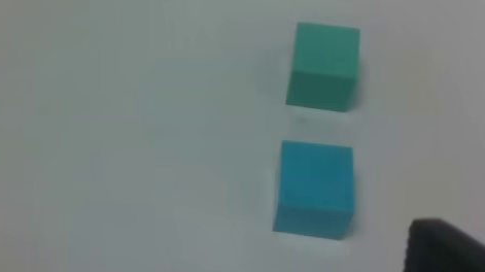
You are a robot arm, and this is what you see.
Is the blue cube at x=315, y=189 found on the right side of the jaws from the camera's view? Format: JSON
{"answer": true}
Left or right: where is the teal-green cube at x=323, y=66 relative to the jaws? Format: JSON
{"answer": "right"}
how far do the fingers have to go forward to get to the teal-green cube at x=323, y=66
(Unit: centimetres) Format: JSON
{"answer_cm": 26.0}
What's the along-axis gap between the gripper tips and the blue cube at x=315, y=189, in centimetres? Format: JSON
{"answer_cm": 19.2}
